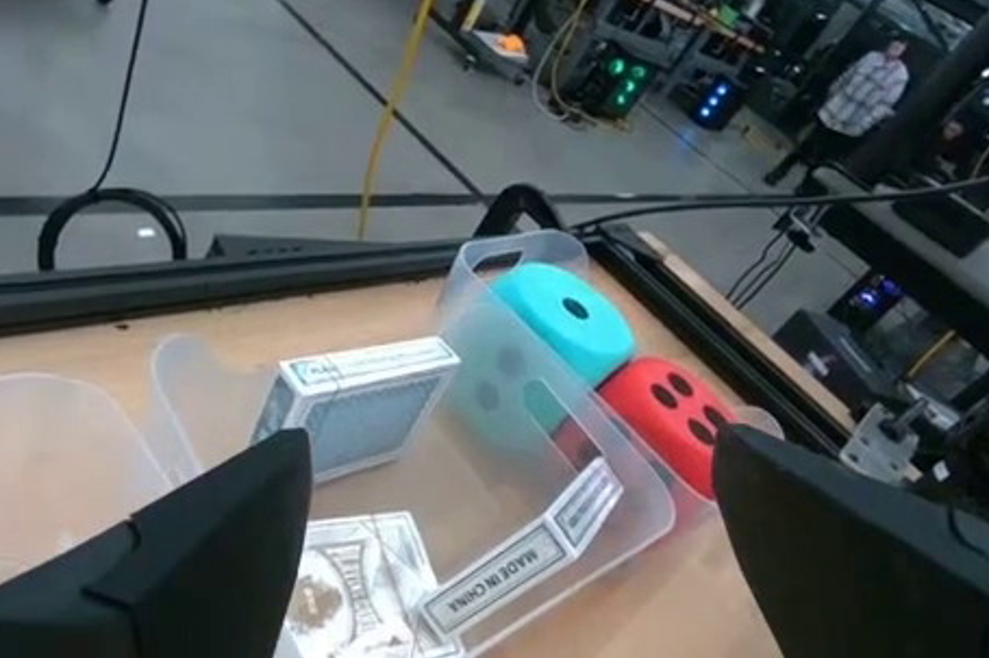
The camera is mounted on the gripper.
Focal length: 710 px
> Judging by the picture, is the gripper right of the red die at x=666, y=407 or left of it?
Left
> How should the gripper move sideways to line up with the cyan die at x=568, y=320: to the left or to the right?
Right
